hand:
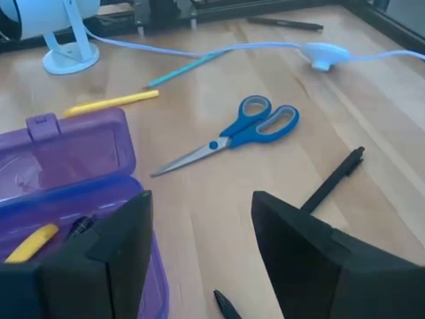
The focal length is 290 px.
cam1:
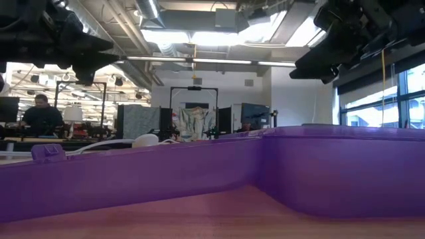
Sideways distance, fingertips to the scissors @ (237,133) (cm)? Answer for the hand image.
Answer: right by 5.8
